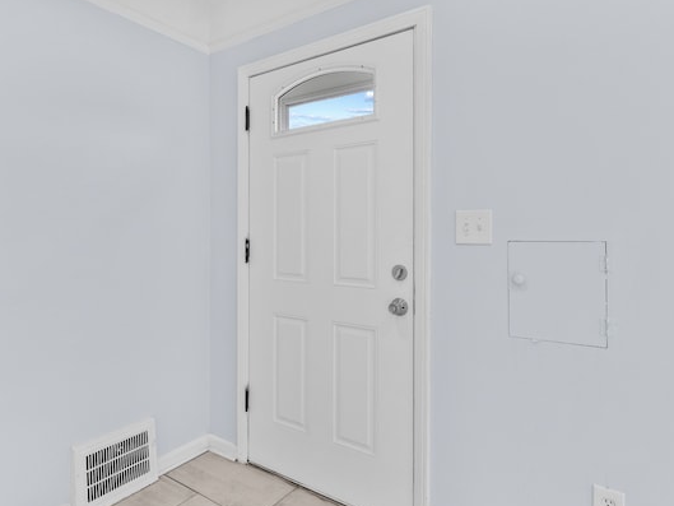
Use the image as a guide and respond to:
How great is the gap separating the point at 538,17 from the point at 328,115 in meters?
0.87

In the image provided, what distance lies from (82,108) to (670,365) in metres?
2.37

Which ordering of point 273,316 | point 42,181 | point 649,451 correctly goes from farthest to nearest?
point 273,316
point 42,181
point 649,451

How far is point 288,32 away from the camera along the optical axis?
75.7 inches

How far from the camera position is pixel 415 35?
158 cm

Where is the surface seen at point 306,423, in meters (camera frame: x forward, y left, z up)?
(1.90, 0.15, -0.83)

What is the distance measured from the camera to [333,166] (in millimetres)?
1785

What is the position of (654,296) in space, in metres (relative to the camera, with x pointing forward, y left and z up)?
(1.26, -0.96, -0.13)

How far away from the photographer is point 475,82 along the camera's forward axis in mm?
1485

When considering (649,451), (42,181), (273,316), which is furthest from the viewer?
(273,316)

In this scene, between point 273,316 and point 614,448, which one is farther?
point 273,316

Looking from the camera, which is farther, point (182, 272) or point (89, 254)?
point (182, 272)

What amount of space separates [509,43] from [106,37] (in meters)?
1.73

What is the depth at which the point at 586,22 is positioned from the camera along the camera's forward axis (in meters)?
1.31

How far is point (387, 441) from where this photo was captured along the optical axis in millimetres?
1675

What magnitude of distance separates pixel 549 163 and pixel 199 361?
6.46ft

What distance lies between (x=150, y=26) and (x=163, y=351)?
168 cm

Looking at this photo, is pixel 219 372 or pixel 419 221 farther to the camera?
pixel 219 372

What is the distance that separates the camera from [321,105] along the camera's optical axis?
183 centimetres

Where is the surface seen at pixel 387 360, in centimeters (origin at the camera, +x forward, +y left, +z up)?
(168, -21, -45)

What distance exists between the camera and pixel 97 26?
169cm

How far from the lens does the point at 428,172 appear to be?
1569mm

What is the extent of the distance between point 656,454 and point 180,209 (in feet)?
7.16
